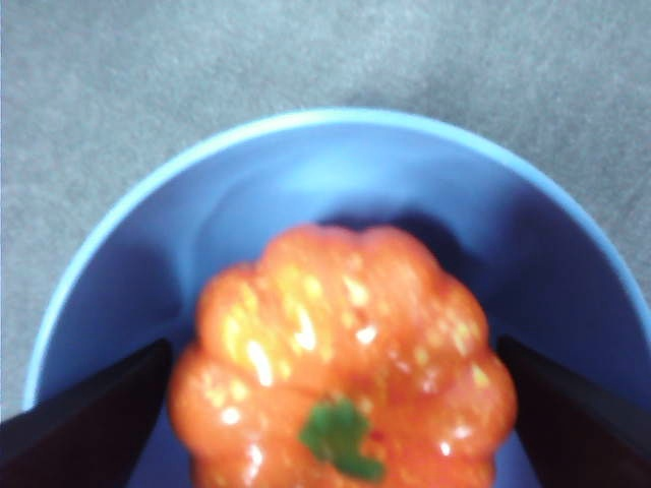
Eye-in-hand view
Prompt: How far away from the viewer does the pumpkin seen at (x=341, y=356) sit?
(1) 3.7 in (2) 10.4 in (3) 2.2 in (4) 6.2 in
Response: 1

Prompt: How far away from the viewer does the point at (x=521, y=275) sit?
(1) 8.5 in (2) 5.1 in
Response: 2

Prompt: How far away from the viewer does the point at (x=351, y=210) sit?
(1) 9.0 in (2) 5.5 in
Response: 2

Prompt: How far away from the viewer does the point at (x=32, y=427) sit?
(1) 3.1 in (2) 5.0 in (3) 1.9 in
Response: 1

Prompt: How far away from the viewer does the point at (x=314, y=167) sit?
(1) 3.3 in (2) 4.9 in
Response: 2

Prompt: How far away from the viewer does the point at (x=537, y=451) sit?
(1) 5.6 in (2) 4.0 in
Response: 2

